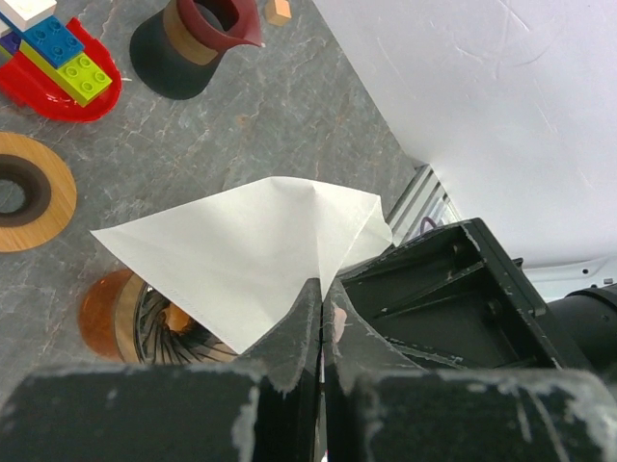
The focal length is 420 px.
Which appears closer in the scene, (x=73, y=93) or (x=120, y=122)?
(x=73, y=93)

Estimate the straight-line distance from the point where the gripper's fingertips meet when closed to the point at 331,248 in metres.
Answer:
0.019

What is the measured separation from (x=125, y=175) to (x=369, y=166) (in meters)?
0.387

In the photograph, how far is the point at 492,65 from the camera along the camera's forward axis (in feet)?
1.997

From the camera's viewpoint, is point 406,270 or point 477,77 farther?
point 477,77

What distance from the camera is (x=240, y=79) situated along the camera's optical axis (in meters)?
0.544

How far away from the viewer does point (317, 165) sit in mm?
611

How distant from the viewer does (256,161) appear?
542 millimetres

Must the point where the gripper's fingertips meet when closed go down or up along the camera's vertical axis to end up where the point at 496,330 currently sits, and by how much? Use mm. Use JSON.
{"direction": "down", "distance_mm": 19}

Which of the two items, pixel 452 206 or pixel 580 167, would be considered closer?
pixel 580 167

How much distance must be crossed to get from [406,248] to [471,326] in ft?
0.132

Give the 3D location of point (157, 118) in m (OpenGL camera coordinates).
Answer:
(-0.165, 0.123, -0.465)

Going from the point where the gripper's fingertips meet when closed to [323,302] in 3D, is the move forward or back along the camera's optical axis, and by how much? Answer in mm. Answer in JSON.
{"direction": "back", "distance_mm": 34}

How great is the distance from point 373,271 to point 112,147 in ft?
1.169

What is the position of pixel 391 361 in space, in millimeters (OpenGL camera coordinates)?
(15, -24, -76)

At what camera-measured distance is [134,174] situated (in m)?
0.441

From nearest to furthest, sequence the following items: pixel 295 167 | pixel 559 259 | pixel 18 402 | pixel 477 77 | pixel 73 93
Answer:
pixel 18 402, pixel 73 93, pixel 295 167, pixel 477 77, pixel 559 259

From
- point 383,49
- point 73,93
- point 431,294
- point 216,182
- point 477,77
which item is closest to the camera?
point 431,294

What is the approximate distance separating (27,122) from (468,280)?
40.6cm

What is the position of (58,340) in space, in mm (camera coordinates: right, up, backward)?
(-222, -97, -378)

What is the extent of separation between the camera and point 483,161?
72.3 centimetres

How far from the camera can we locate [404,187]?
74.2 cm

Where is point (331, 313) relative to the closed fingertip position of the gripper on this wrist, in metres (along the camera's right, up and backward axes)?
(0.001, -0.002, 0.044)

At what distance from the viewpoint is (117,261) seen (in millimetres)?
418

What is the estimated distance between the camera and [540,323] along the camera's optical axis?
0.469ft

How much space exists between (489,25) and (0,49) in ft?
1.898

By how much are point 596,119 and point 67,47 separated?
0.658 meters
